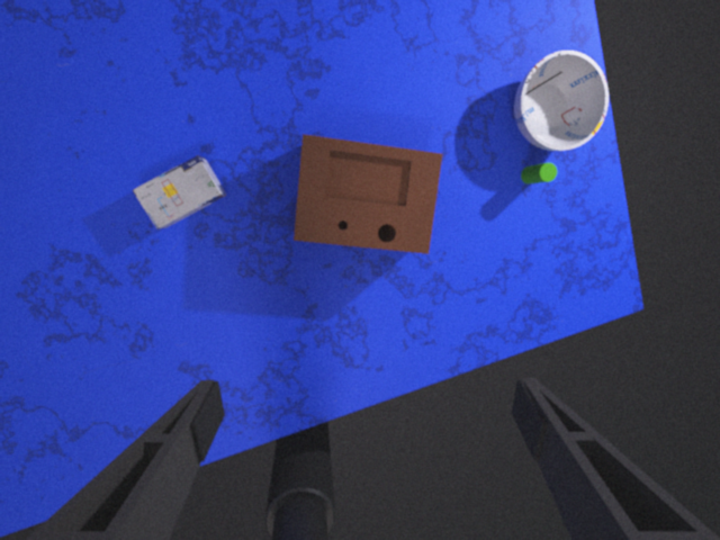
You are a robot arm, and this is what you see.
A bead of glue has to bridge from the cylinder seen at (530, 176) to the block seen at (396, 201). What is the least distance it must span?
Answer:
12.2 centimetres.
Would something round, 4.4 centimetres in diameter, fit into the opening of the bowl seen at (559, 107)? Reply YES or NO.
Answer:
YES.
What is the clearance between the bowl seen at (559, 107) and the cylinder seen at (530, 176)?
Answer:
1.4 centimetres.
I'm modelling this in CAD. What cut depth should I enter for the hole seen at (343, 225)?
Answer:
1.6 centimetres.
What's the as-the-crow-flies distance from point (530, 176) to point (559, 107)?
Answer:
9.3 centimetres.
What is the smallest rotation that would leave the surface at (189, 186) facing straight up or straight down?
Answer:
0 degrees.
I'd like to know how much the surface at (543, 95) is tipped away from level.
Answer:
0 degrees.
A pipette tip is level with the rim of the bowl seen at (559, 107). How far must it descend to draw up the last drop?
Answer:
3.8 centimetres.
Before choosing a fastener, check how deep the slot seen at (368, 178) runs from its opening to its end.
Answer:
0.5 centimetres.
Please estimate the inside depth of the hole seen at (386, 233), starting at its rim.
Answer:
3.3 centimetres.
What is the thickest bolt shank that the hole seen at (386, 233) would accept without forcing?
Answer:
1.9 centimetres.
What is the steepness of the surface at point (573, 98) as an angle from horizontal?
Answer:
43 degrees.
